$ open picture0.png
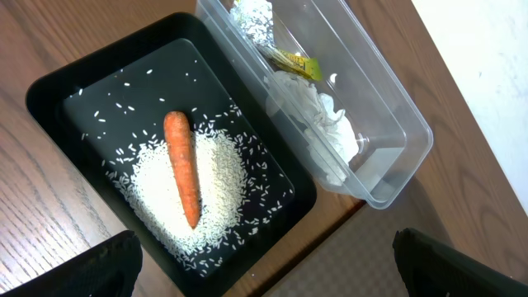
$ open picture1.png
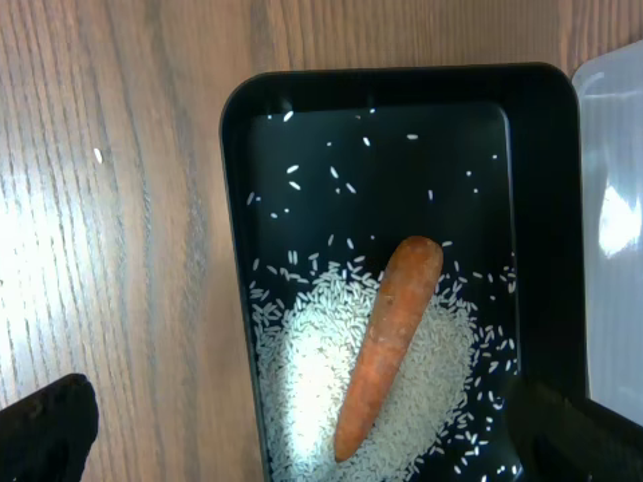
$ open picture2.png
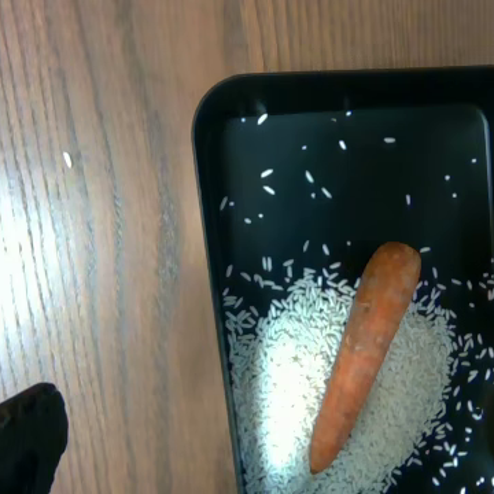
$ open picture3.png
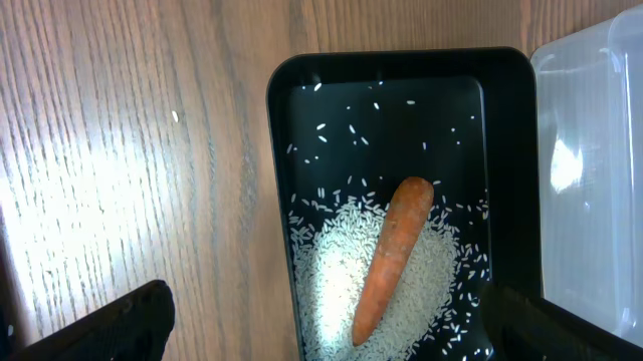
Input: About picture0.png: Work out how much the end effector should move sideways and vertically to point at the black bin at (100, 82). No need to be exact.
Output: left 18 cm; up 1 cm
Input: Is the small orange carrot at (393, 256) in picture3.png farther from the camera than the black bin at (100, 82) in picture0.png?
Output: no
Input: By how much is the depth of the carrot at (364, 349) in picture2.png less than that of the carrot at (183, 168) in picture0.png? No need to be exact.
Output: 6 cm
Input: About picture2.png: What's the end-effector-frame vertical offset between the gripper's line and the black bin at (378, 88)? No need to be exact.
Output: up 5 cm
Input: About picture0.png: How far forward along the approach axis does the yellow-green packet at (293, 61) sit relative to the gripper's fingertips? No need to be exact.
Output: 28 cm
